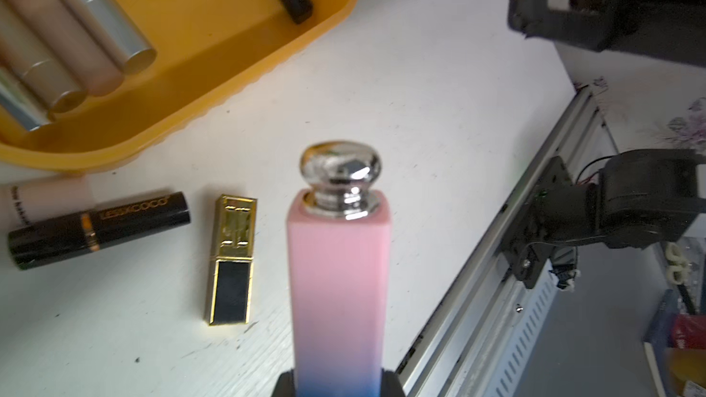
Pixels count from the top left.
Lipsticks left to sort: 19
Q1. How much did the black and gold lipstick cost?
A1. I can't tell its price from the photo.

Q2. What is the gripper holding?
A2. A pink tube with a silver knob

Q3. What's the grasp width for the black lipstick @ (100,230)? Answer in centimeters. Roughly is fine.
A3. 2

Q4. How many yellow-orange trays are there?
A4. There is one yellow-orange tray.

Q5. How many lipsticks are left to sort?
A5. There are 19 lipsticks left to sort.

